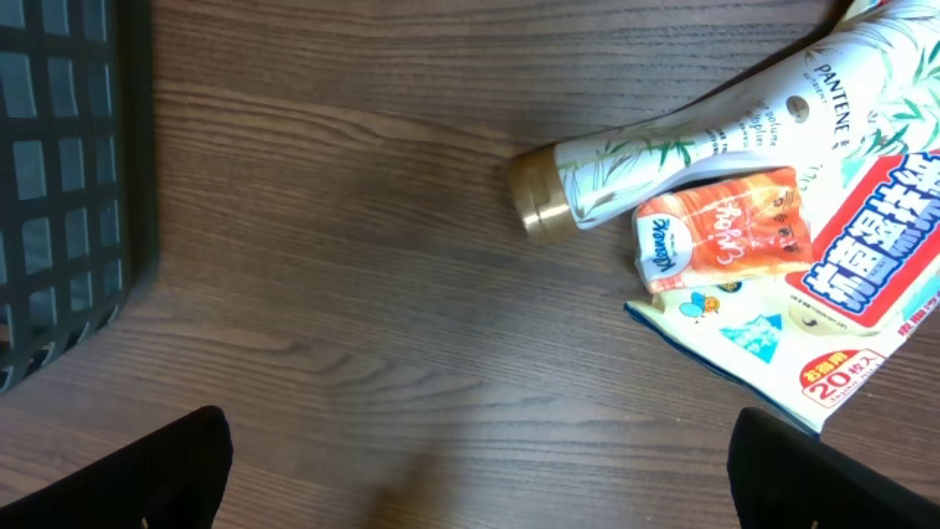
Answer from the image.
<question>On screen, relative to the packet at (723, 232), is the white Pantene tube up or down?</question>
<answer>Up</answer>
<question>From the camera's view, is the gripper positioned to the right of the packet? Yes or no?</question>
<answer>No</answer>
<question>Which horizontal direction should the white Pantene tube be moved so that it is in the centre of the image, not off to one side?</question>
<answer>Left</answer>
